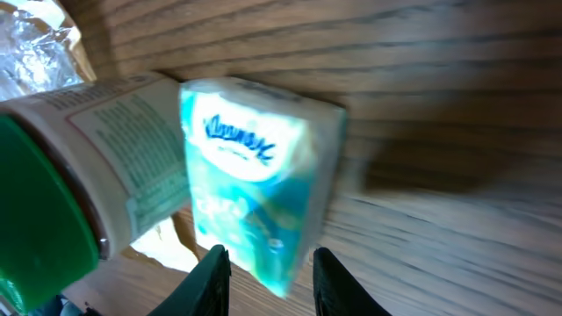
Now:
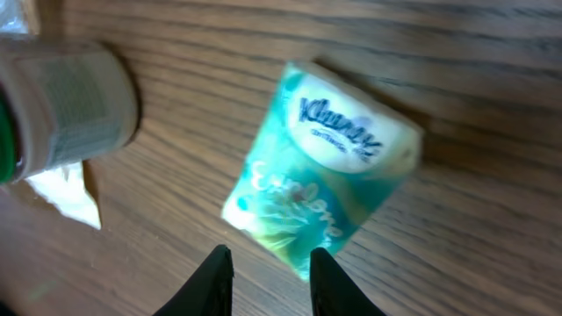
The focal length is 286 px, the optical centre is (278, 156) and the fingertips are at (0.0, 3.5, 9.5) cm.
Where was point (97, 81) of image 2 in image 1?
[164, 116]
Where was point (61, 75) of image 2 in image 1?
[121, 120]
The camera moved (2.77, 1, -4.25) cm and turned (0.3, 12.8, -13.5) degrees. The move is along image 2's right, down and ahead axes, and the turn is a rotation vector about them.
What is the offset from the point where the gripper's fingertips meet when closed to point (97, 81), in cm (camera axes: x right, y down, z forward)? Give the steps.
Match in image 1: (164, 116)
Lens distortion: small
Without the rotation = (164, 116) rotated by (-0.3, -12.8, 13.5) degrees = (97, 76)
Disparity in y = 76 - 81 = -5 px, too small to triangulate
Depth ≈ 14.1 cm
Right of the camera = (x - centre x) · depth / focal length = (97 - 278) · 14.1 / 286 = -8.9 cm
Down from the camera = (y - centre y) · depth / focal length = (81 - 156) · 14.1 / 286 = -3.7 cm
From the fingertips = (right, down, depth) - fingertips = (-8.9, -3.7, 14.1) - (0.0, 3.5, 9.5) = (-8.9, -7.2, 4.6) cm
If I closed now, would that point be between the fingertips? no
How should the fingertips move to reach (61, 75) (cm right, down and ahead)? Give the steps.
Match in image 1: (121, 120)
Lens distortion: small, but there's too little parallax to triangulate reliably
Depth ≈ 12.7 cm
Right of the camera ≈ -9.8 cm
Down from the camera ≈ -3.7 cm
From the fingertips = (right, down, depth) - fingertips = (-9.8, -3.7, 12.7) - (0.0, 3.5, 9.5) = (-9.8, -7.2, 3.2) cm
If I closed now, would that point be between the fingertips? no
